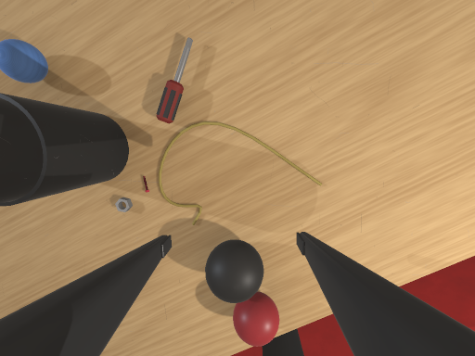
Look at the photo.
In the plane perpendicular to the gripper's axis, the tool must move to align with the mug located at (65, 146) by 13.7 centimetres to the left and 6.6 centimetres up.
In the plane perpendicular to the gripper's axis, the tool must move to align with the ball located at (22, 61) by 22.1 centimetres to the left and 15.4 centimetres up.
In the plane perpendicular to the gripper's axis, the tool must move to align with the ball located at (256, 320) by 2.2 centimetres to the right and 12.1 centimetres down.
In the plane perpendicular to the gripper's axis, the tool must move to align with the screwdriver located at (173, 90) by 6.9 centimetres to the left and 12.8 centimetres up.
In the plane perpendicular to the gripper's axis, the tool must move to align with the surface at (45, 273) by 26.7 centimetres to the left and 10.6 centimetres down.
